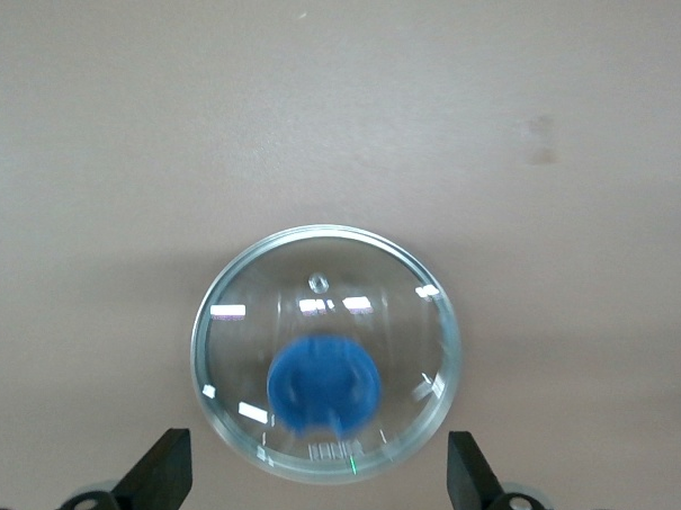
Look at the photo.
The scene depth at the lid near (324, 296) is 28.4 centimeters.
